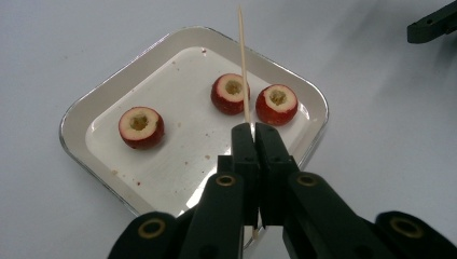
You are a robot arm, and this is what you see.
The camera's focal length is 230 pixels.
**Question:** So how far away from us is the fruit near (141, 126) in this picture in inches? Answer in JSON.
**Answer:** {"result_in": 6.5}

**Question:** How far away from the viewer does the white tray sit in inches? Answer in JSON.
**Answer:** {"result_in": 6.2}

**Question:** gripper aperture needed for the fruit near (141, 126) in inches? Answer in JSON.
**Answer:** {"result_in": 1.1}

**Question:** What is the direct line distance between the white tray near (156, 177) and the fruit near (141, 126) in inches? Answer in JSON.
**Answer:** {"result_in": 1.5}

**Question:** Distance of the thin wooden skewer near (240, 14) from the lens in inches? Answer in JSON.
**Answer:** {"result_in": 9.7}

